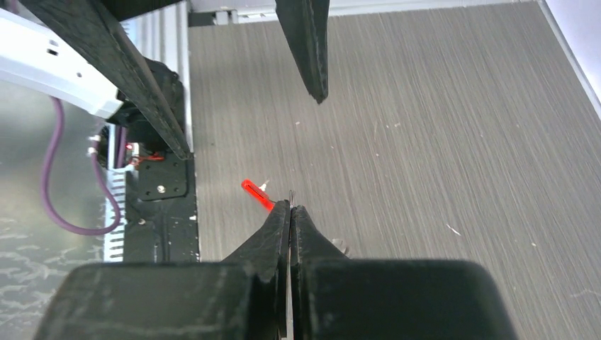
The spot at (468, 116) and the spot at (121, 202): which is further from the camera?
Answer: spot at (468, 116)
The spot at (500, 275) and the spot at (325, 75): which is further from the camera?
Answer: spot at (500, 275)
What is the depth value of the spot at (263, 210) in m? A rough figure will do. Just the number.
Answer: 0.45
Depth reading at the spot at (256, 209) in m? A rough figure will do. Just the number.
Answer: 0.45
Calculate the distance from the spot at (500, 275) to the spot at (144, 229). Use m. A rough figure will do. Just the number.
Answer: 0.51
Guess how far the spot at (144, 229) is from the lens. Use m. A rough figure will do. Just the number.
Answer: 0.43
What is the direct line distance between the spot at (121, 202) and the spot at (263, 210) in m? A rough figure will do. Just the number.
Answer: 0.20
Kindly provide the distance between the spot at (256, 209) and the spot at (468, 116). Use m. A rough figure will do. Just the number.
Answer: 0.39
